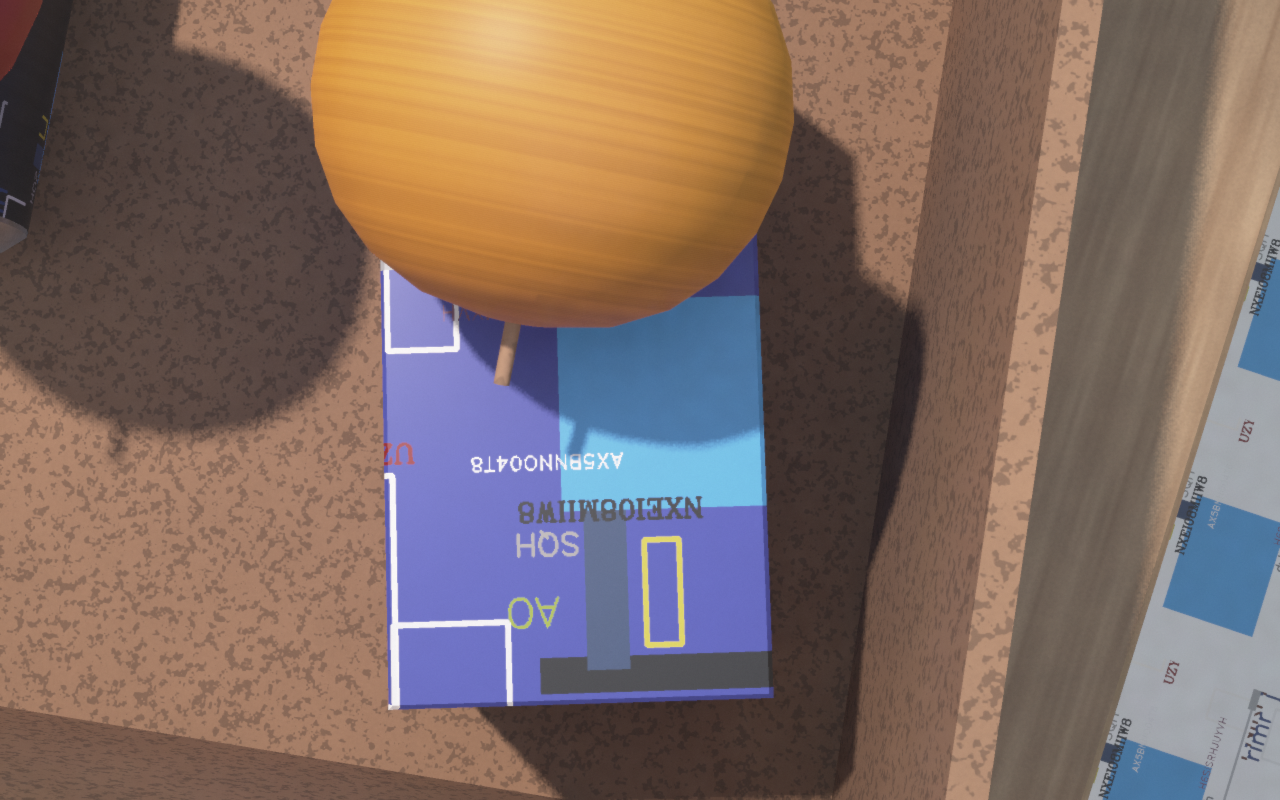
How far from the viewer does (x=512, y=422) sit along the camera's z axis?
0.286 m

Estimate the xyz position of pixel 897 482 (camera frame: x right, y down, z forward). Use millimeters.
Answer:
(52, 17, 339)

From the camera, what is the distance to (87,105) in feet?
1.213

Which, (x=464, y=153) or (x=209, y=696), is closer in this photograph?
(x=464, y=153)

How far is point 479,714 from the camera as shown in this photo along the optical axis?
1.180ft

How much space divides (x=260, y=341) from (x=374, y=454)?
36mm

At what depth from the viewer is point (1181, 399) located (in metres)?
0.368

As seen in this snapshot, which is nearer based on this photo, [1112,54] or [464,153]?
[464,153]

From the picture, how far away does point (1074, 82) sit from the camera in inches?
9.91

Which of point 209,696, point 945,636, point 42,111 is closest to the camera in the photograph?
point 945,636

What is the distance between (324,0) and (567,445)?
14.3 centimetres

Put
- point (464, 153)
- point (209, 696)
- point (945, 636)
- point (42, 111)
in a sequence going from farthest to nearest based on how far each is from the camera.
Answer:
point (209, 696) → point (42, 111) → point (945, 636) → point (464, 153)

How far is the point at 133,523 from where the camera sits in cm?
36.3

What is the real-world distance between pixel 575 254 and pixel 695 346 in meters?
0.063

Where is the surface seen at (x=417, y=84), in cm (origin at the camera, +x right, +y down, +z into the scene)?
(-3.0, -4.2, 22.1)

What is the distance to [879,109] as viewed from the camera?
370 millimetres

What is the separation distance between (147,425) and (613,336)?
130 mm

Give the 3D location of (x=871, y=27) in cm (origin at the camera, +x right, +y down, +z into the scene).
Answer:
(5.2, -8.3, 37.2)

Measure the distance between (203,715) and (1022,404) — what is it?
20.0 centimetres

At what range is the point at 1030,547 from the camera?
366 mm

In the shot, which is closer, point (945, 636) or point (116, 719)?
point (945, 636)

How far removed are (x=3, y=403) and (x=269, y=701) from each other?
88 millimetres

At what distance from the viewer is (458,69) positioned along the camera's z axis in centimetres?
21.9
